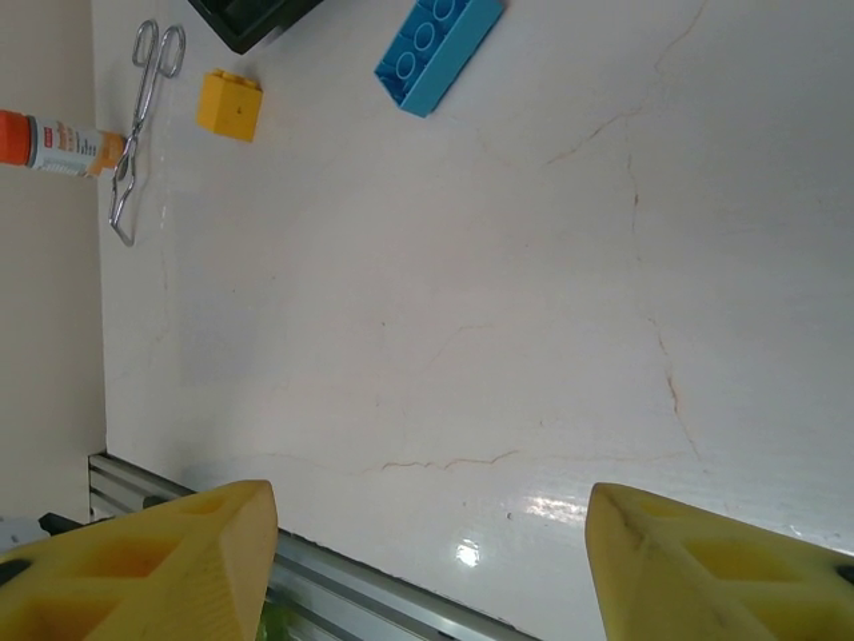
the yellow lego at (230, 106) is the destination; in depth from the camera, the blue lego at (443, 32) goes farther
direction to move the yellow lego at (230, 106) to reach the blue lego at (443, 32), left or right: right
